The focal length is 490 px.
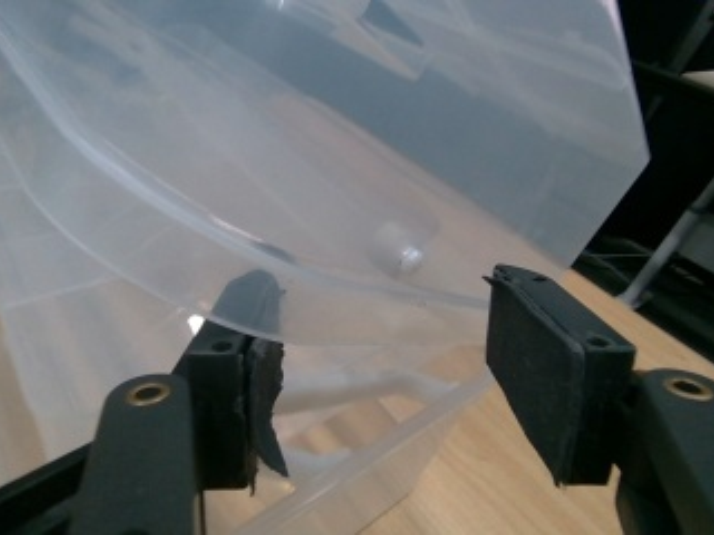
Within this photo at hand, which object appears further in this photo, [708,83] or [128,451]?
[708,83]

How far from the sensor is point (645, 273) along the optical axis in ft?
5.011

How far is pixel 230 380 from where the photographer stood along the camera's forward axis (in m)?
0.072

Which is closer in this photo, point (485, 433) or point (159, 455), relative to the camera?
point (159, 455)

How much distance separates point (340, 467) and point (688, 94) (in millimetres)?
1042

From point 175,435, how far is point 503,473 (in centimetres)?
25.6

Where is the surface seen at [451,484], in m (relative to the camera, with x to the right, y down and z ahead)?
(0.051, 0.116, 0.260)

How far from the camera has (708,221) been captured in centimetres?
138.9

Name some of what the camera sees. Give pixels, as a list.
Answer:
- clear lid (320, 168)

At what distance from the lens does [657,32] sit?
139.4 cm

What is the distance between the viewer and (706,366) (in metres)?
0.391

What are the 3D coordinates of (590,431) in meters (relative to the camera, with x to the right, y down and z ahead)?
(0.035, 0.025, 0.073)

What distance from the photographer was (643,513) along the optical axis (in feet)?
0.220

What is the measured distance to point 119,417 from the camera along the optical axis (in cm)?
6.1

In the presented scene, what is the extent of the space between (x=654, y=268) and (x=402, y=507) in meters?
1.548

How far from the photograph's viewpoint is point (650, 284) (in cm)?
154.9

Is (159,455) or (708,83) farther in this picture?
(708,83)
